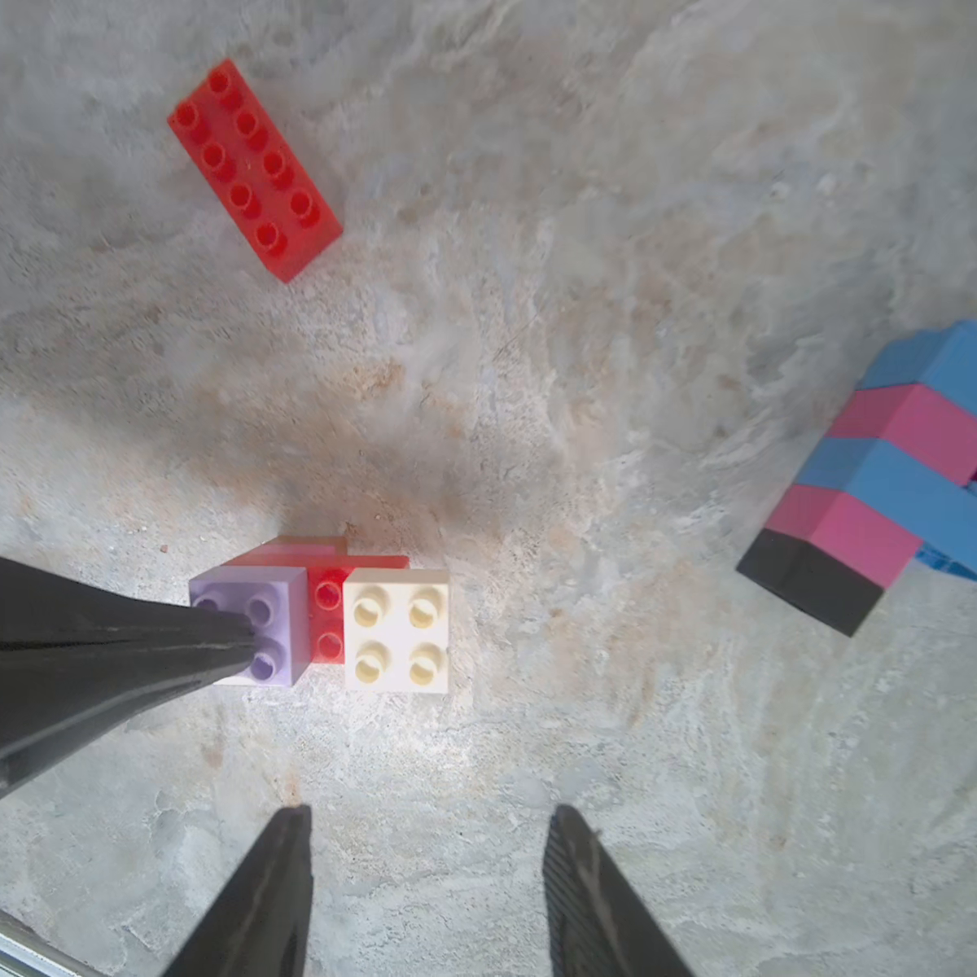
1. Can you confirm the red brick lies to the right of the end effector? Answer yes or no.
No.
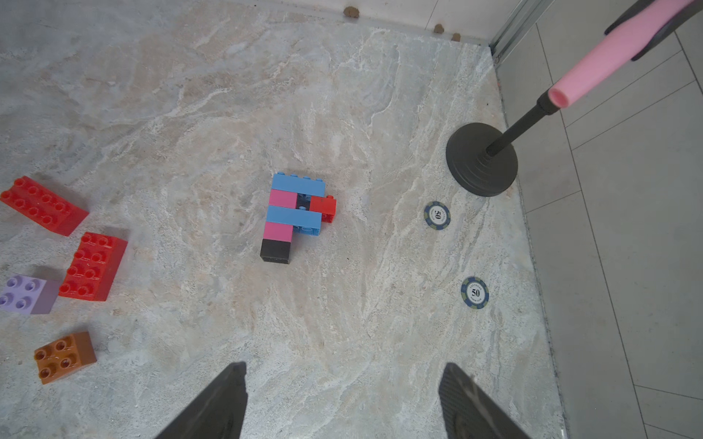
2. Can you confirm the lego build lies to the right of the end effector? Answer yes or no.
No.
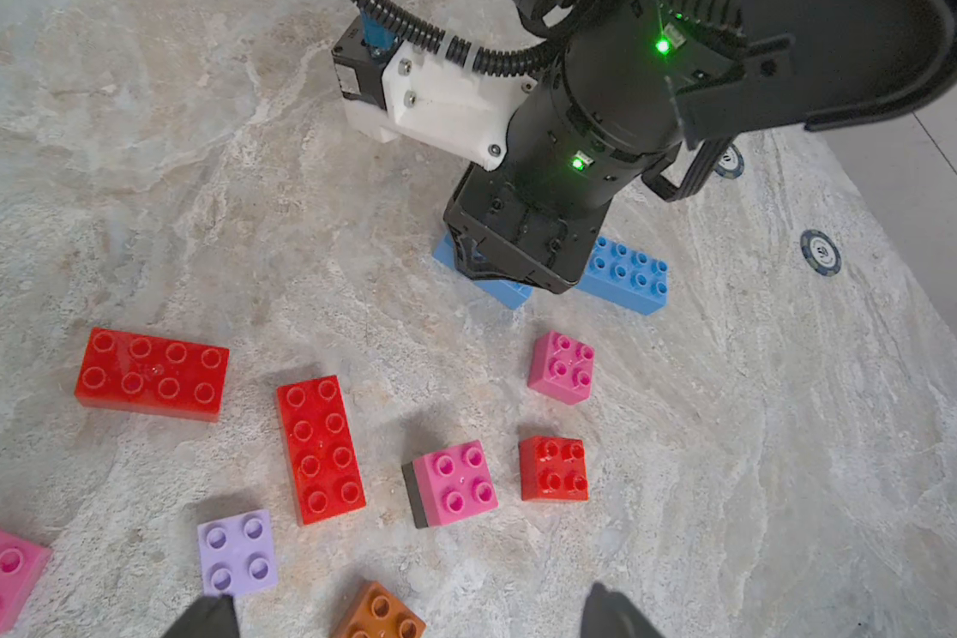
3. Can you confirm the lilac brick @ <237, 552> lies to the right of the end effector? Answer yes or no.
No.
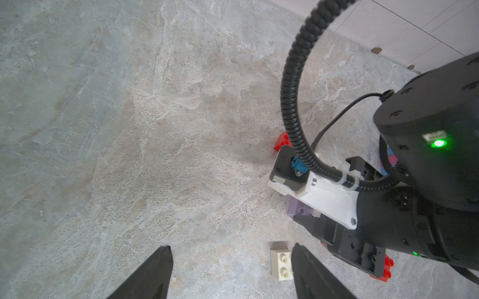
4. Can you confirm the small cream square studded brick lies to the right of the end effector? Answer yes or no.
Yes.
